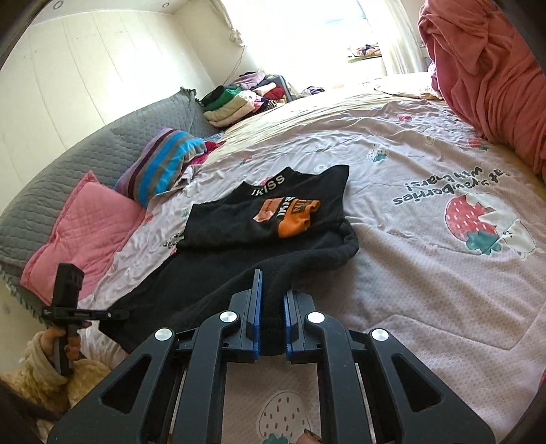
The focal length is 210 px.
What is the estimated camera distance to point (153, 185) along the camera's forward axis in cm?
87.0

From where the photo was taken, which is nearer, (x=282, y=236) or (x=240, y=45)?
(x=282, y=236)

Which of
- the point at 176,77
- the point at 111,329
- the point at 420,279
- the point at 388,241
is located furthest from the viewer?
the point at 176,77

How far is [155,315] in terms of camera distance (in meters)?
0.307

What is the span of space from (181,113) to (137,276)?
5.213 ft

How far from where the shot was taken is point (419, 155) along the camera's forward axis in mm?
345

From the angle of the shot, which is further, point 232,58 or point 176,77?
point 232,58

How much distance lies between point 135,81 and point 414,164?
7.160 ft

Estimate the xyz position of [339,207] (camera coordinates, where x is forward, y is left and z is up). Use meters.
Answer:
(0.326, -0.110, 0.027)

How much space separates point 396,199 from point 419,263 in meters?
0.149

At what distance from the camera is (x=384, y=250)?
0.231 m

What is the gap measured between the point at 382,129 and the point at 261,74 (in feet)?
7.431

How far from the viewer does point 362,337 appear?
67 mm

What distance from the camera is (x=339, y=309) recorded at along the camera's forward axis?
21.0cm

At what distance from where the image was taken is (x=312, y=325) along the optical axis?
0.071 metres

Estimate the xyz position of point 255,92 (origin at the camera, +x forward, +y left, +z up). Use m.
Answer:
(1.862, 0.165, 1.369)

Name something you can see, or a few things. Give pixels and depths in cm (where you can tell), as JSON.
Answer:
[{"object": "black shirt", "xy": [259, 219], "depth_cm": 40.6}, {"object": "crumpled red-pink blanket", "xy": [495, 79]}, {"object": "pale pink strawberry-print cover", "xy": [427, 246], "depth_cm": 21.0}]

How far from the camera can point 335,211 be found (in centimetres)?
32.3
